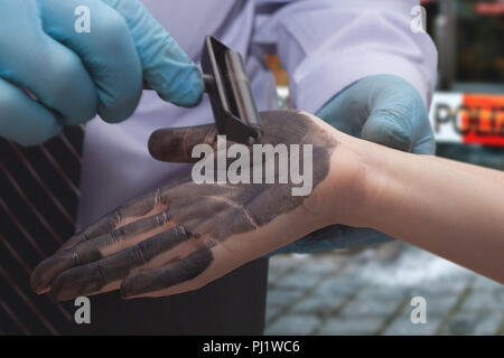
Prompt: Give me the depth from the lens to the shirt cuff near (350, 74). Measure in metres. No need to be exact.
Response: Around 0.64 metres.

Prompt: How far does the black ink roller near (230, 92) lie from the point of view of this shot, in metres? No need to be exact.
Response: Around 0.56 metres.

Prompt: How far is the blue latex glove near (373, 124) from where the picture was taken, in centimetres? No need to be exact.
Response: Around 58 centimetres.

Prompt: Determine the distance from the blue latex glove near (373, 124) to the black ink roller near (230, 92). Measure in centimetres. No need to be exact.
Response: Around 9 centimetres.

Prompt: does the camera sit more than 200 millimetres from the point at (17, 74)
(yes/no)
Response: Yes.

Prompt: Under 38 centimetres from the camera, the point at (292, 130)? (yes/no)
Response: No.

